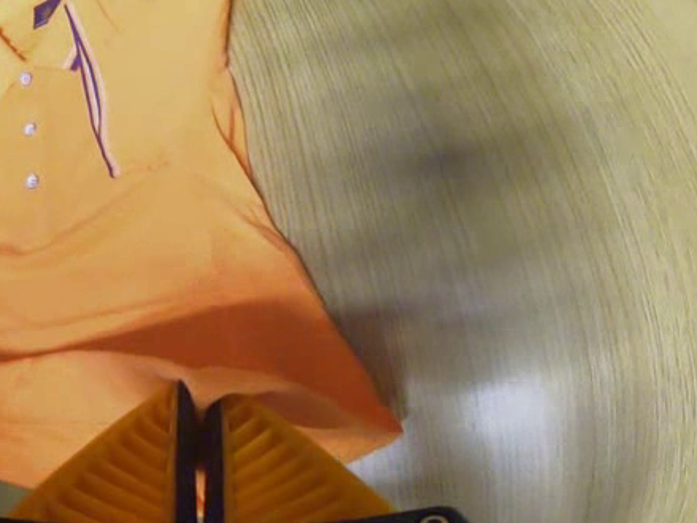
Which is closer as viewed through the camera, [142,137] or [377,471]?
[377,471]

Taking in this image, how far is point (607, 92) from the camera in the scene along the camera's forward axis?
225 mm

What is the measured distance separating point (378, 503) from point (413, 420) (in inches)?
4.98

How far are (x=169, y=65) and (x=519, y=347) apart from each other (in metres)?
0.25

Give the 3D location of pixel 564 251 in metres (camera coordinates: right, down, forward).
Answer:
(0.101, -0.001, 0.221)

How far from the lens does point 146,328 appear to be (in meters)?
0.24

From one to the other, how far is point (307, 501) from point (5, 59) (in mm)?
372

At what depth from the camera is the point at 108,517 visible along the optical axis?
0.267 ft

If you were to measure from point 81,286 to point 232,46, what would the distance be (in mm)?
176

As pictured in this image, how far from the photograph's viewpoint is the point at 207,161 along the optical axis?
0.24 metres

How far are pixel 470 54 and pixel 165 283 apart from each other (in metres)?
0.20

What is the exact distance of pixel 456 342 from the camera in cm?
22.3

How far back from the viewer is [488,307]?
22.3cm

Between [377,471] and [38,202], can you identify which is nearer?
[377,471]

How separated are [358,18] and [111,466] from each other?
0.26 m

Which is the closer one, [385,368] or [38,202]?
[385,368]

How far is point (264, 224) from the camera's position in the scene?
23.5 centimetres

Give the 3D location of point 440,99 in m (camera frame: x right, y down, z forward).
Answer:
(0.049, -0.087, 0.238)

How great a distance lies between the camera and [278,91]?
0.823 ft

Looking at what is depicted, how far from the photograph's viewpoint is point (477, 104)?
0.23 m

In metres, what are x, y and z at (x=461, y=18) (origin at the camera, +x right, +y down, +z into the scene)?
(0.070, -0.140, 0.241)
